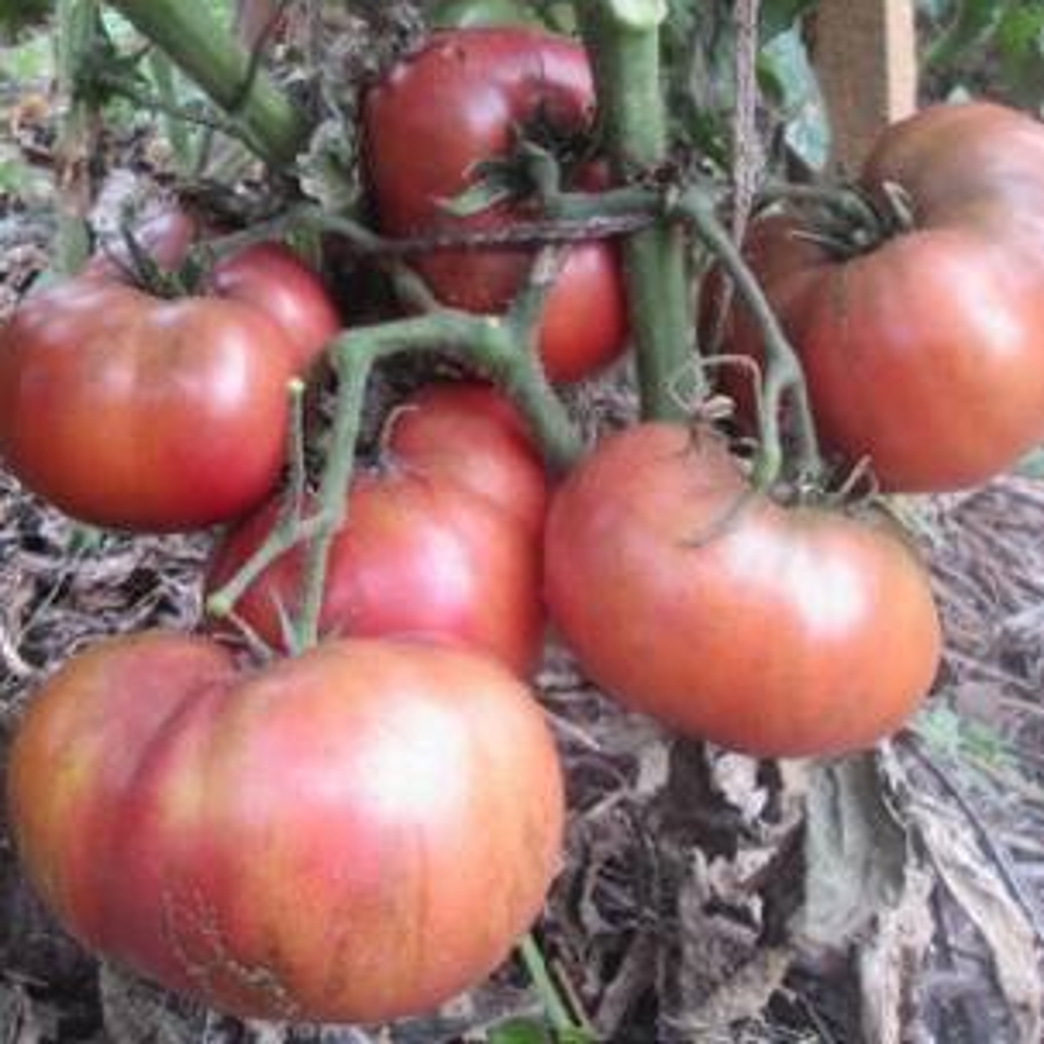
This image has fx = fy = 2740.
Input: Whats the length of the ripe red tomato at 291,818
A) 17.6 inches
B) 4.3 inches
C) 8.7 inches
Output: B
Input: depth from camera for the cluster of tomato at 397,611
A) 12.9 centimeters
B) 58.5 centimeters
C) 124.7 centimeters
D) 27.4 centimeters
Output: B
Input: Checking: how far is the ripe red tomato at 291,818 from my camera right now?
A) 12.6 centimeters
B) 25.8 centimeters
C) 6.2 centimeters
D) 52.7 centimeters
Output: D
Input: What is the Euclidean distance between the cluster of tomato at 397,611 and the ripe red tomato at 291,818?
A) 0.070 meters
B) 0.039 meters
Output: A
